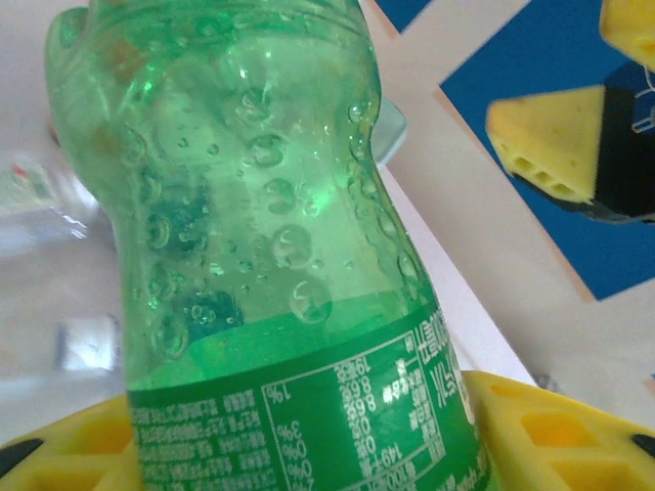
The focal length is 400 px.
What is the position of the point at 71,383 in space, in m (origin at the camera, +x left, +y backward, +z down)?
(0.125, -0.194, 0.067)

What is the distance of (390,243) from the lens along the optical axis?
0.068 m

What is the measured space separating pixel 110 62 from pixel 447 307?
53.5 centimetres

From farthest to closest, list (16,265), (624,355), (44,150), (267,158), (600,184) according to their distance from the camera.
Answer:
(624,355) > (44,150) > (16,265) > (600,184) > (267,158)

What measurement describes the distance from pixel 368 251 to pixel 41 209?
209mm

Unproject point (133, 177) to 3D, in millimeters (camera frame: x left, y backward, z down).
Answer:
(32, -66, -11)

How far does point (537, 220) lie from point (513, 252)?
0.204ft

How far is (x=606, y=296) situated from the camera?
1.926ft

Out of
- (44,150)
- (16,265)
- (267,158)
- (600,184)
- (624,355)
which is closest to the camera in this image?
(267,158)

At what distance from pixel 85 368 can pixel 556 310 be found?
645 mm

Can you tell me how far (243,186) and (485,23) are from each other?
26.64 inches

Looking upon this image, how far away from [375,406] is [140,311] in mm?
38

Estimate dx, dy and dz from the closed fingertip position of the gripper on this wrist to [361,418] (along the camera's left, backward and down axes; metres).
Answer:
(-0.003, 0.041, -0.012)

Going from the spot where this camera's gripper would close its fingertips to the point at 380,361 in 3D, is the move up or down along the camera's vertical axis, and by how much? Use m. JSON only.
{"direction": "up", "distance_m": 0.019}

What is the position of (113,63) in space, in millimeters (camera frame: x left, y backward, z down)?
(36, -67, -31)

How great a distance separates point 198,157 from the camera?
6.4 centimetres

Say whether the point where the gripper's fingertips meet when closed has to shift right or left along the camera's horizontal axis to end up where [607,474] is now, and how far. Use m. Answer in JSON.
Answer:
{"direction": "right", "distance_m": 0.039}

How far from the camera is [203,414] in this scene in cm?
5.2

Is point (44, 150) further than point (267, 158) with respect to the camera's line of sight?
Yes

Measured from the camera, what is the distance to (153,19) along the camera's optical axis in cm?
6.6

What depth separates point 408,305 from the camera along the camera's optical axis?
6.2 centimetres

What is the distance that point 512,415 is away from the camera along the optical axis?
0.227ft

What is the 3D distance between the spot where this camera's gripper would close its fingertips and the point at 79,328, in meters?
0.165

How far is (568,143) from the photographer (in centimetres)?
19.0

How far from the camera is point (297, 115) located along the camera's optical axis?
0.068 m

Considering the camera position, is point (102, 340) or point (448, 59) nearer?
point (102, 340)

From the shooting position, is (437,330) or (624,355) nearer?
(437,330)
